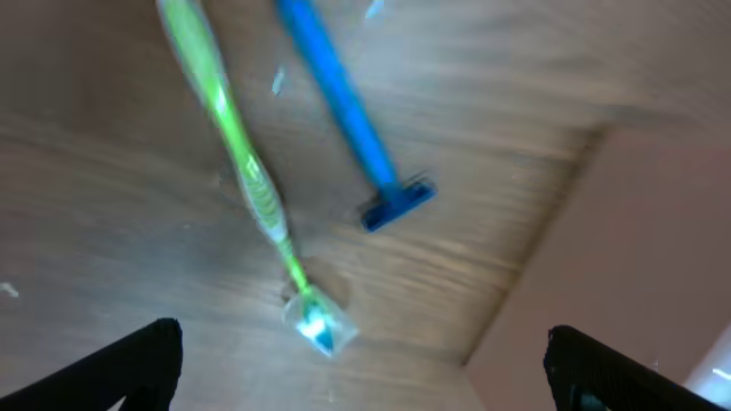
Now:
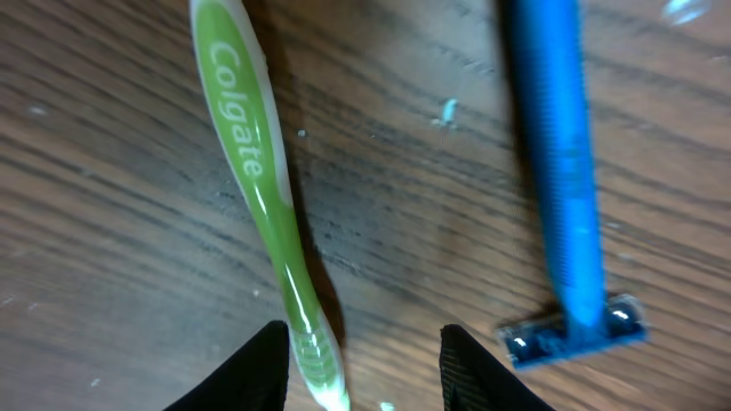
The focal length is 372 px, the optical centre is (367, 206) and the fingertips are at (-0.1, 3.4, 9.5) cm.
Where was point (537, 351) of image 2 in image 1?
[375, 220]
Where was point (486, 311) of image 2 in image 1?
[345, 203]
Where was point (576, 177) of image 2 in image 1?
[343, 98]
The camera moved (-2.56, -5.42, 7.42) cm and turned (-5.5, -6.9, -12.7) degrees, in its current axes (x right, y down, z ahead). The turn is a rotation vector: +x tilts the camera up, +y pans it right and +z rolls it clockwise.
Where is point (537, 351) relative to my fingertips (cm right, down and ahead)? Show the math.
Match in image 1: (375, 220)
Lens distortion: small
Without the rotation = (375, 220) rotated by (5.5, 6.9, 12.7) degrees = (420, 191)
Shift in y = 191 − 351 = -160 px
Pixels from centre = 191 − 206 = -15 px
Depth = (focal length × move down − pixels from centre × move ahead) ÷ shift = (372 × (-5.42) − (-15) × 7.42) ÷ (-160) = (-2016.24 − (-111.3)) ÷ (-160) = -1904.94 ÷ (-160) = 11.9 cm
Right of the camera = (x − centre x) × depth ÷ focal length = (537 − 367) × 11.9 ÷ 372 = 5.4 cm
Down from the camera = (y − centre y) × depth ÷ focal length = (351 − 206) × 11.9 ÷ 372 = 4.6 cm
From the fingertips = (right, down, depth) − fingertips = (5.4, 4.6, 11.9) − (-0.1, 3.4, 9.5) = (5.5, 1.2, 2.4) cm
Between the fingers? no
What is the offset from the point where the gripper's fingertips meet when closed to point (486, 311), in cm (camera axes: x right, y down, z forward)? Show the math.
Match in image 1: (345, 203)
Lens distortion: small
Without the rotation = (345, 203) rotated by (5.5, 6.9, 12.7) degrees = (395, 168)
Shift in y = 168 − 311 = -143 px
Pixels from centre = 168 − 206 = -38 px
Depth = (focal length × move down − pixels from centre × move ahead) ÷ shift = (372 × (-5.42) − (-38) × 7.42) ÷ (-143) = (-2016.24 − (-281.96)) ÷ (-143) = -1734.28 ÷ (-143) = 12.1 cm
Right of the camera = (x − centre x) × depth ÷ focal length = (486 − 367) × 12.1 ÷ 372 = 3.9 cm
Down from the camera = (y − centre y) × depth ÷ focal length = (311 − 206) × 12.1 ÷ 372 = 3.4 cm
From the fingertips = (right, down, depth) − fingertips = (3.9, 3.4, 12.1) − (-0.1, 3.4, 9.5) = (4.0, 0.0, 2.6) cm
Between the fingers? no
